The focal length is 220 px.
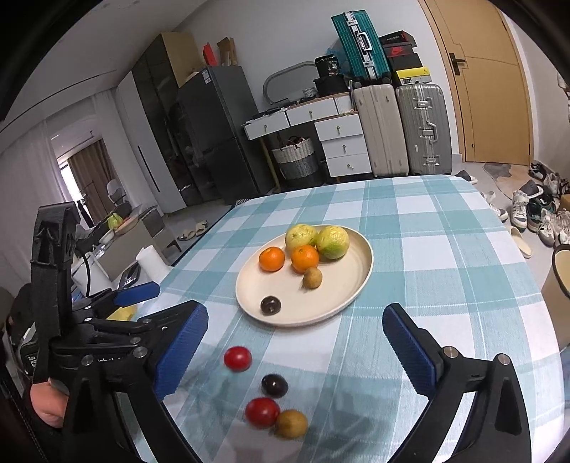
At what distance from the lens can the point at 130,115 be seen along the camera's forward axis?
2.014m

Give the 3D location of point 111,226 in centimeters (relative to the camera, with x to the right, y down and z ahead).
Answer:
(-116.8, -12.5, 102.2)

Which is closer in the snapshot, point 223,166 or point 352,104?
point 352,104

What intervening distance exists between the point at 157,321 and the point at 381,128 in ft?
5.361

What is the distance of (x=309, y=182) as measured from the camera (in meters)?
1.828

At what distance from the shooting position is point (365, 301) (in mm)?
248

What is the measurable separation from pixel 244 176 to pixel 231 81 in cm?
101.3

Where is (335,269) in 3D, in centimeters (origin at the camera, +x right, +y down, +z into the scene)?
(5.7, 3.2, 30.4)

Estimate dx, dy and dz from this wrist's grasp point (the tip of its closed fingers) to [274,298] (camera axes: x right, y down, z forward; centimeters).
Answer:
(-2.7, 2.8, 13.7)

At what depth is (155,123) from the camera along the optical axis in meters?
2.014

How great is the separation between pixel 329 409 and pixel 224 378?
0.127 m

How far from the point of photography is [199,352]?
0.253 metres

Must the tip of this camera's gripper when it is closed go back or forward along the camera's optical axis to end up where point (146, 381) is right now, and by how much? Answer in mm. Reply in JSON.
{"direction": "back", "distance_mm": 81}

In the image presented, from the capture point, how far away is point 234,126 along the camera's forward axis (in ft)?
5.600

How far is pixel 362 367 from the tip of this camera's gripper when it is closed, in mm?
116

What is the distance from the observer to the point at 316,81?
130.7cm

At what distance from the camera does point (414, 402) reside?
132 mm

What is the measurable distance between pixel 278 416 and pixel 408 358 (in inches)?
5.26

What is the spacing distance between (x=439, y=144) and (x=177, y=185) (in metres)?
2.953

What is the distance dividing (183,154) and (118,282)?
2000 mm

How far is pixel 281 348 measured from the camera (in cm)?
22.9

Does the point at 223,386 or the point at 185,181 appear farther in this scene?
the point at 185,181

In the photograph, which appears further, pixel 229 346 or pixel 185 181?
pixel 185 181

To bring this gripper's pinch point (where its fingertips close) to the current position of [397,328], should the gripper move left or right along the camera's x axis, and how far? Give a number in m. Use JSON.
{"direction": "right", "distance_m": 0.047}

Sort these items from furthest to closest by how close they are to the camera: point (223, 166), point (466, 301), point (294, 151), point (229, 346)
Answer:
point (223, 166)
point (294, 151)
point (229, 346)
point (466, 301)

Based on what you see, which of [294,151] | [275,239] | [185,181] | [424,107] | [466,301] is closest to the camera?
[466,301]

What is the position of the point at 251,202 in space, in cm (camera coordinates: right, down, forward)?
(-13.8, -13.8, 67.5)
